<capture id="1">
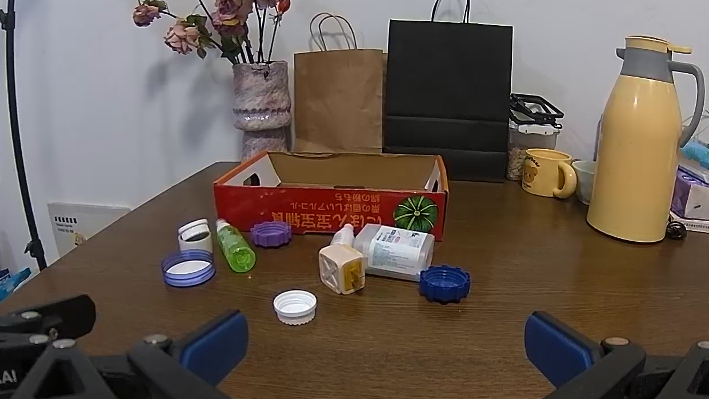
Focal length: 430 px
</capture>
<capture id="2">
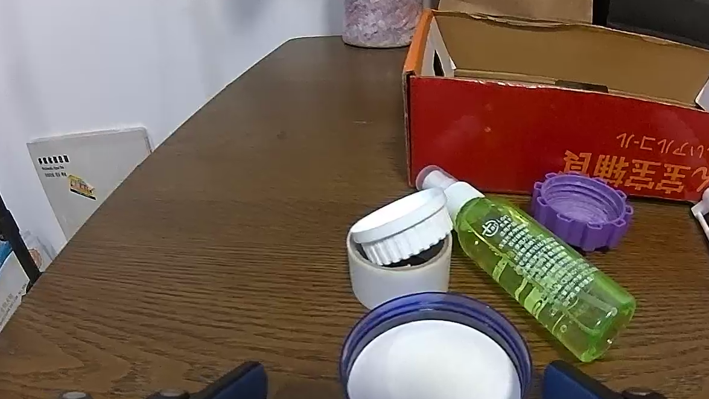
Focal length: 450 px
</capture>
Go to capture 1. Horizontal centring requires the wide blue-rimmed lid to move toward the right.
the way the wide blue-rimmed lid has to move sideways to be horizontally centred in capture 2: left.
